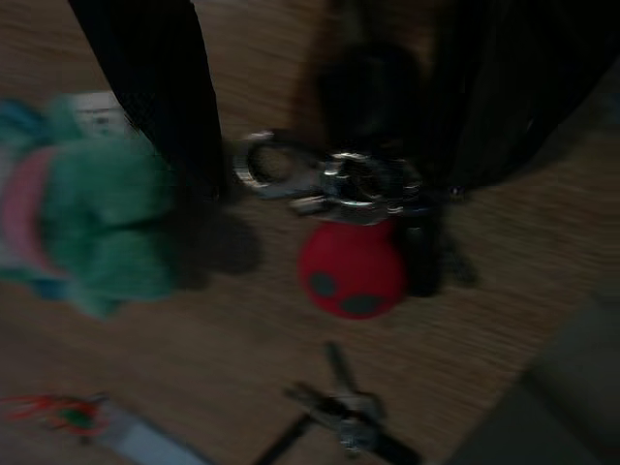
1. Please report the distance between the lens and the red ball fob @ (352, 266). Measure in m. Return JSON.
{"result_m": 0.125}
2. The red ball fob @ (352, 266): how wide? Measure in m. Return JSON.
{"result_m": 0.036}
